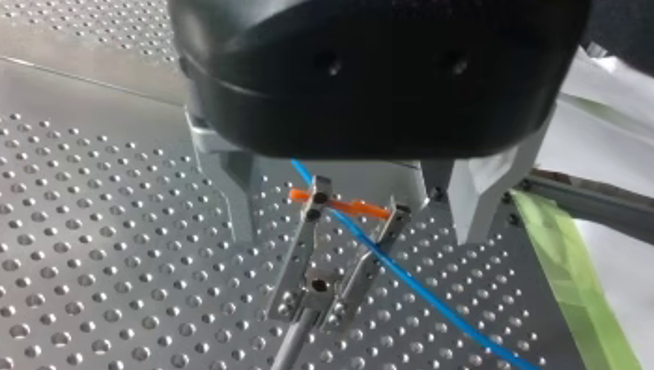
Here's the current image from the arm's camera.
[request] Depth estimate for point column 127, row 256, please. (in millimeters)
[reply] From where the picture was taken, point column 127, row 256 is about 337 millimeters away.
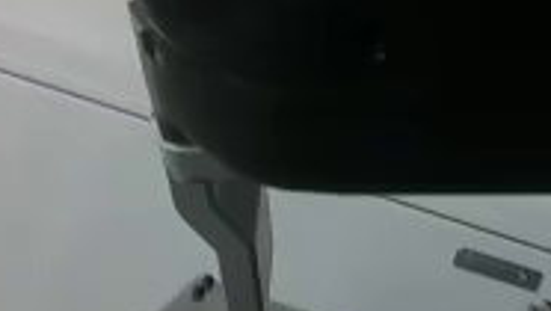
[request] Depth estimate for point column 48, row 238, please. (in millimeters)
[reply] From where the picture was taken, point column 48, row 238 is about 1264 millimeters away.
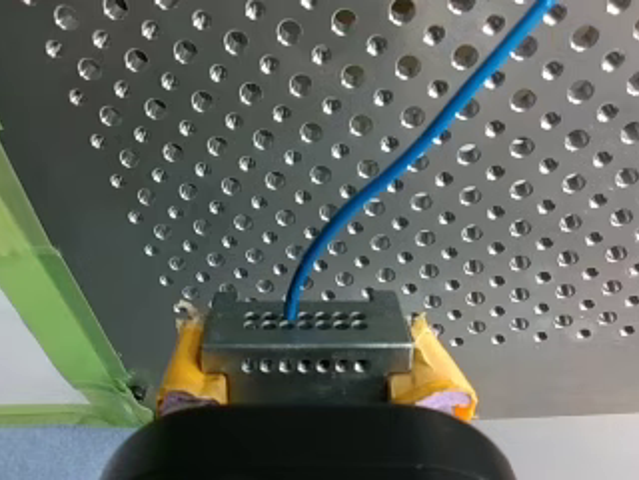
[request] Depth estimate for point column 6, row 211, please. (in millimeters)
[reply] From where the picture was taken, point column 6, row 211 is about 284 millimeters away.
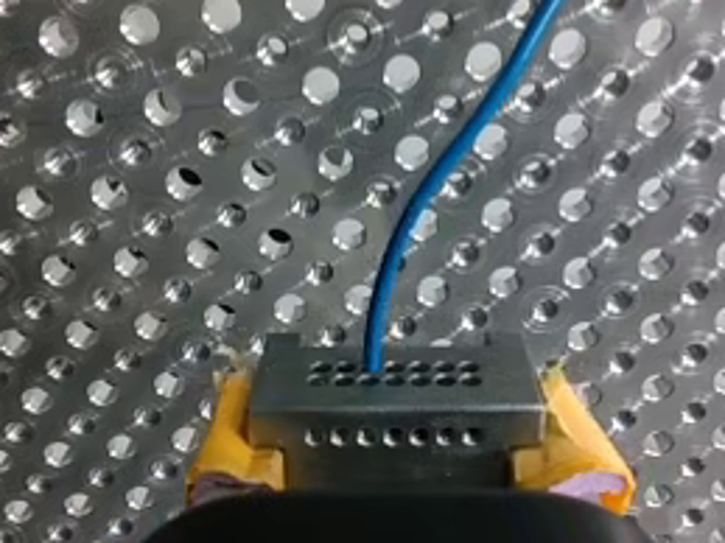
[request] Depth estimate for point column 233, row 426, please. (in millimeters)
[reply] From where the picture was taken, point column 233, row 426 is about 125 millimeters away.
